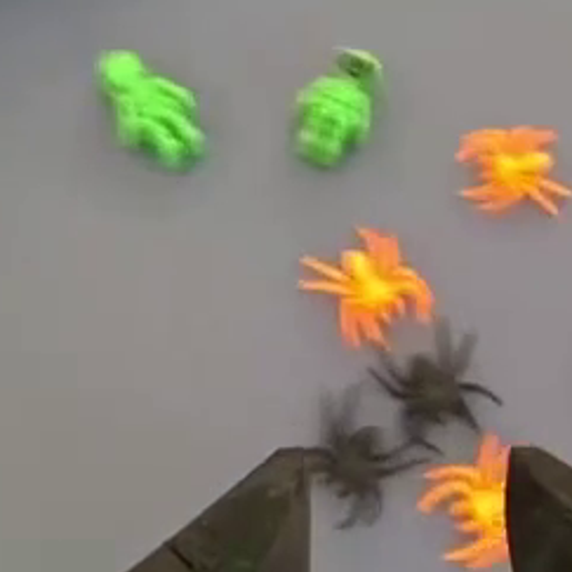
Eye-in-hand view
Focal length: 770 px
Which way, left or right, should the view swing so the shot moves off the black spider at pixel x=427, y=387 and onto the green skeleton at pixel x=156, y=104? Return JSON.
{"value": "left"}

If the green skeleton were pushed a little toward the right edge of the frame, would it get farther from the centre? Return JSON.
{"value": "no"}

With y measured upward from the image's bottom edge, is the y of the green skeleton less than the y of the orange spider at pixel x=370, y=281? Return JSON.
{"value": "no"}

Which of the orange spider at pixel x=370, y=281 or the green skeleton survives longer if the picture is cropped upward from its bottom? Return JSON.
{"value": "the green skeleton"}

